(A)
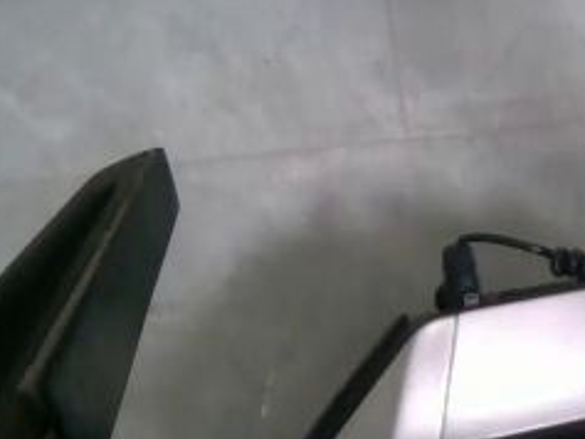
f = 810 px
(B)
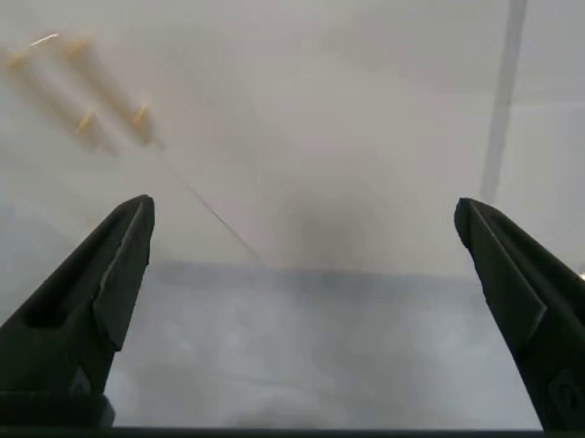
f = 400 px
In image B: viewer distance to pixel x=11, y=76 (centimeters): 41.8
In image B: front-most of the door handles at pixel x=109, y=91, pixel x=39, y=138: door handles at pixel x=109, y=91
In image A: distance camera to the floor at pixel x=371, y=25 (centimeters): 82.3
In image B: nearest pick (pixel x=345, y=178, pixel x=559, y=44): pixel x=559, y=44
